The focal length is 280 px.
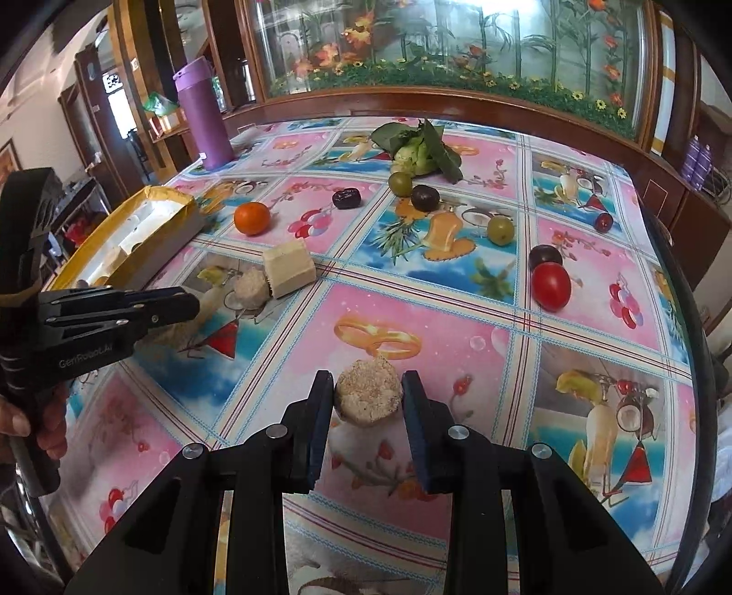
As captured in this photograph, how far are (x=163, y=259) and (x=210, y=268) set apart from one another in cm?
7.1

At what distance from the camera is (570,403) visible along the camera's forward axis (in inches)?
4.81

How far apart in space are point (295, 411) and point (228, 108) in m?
1.740

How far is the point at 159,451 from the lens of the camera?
12.6 cm

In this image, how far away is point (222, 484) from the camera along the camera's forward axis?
0.201ft

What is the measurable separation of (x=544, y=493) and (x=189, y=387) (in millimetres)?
193

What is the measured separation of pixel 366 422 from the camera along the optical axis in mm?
107

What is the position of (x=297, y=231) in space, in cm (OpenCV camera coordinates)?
(-6.0, -6.7, 24.2)

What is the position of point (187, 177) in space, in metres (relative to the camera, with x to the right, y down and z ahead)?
(-0.335, -0.244, 0.417)

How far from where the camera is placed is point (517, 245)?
8.13 inches

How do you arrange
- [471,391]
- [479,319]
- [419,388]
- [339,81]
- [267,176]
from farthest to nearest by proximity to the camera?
[339,81], [267,176], [479,319], [471,391], [419,388]

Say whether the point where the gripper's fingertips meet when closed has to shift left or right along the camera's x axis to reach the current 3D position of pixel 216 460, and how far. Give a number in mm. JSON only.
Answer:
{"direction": "left", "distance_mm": 45}

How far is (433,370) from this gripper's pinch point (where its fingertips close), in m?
0.042

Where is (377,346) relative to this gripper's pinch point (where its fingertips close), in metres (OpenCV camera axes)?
(0.007, -0.013, 0.033)

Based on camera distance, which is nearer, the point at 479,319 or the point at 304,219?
the point at 479,319

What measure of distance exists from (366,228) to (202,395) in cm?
18.2

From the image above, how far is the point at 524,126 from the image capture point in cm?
77.8

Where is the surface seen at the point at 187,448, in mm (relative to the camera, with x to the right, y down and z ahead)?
(-51, 42, 62)

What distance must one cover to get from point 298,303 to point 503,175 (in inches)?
10.99

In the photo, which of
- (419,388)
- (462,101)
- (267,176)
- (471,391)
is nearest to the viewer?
(419,388)

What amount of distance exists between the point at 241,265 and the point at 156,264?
0.359 ft

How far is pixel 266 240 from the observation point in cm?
24.1

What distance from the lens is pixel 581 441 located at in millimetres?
107

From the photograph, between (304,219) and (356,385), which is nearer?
(356,385)

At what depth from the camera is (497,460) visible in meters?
0.066

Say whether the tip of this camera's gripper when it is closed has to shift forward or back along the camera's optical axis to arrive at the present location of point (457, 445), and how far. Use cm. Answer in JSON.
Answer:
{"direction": "back", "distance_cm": 5.9}

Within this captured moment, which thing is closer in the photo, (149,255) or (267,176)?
(149,255)
